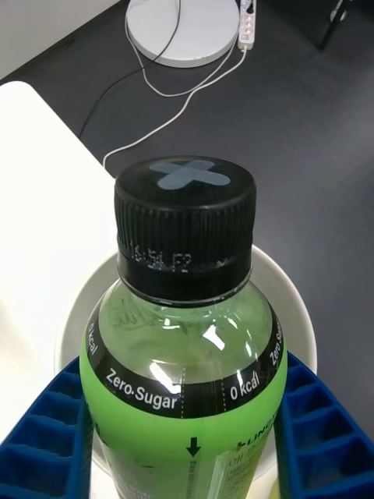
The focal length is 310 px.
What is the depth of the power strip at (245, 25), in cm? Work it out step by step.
True span ≈ 8.0 cm
Endpoints: (239, 25), (255, 26)
Span in the image = √((255 - 239)² + (26 - 25)²) = 16 px
Depth = focal length × true span / span in the image = 310 × 8.0 / 16 = 155.0 cm
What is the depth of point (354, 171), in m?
1.335
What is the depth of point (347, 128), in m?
1.400
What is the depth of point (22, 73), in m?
1.494
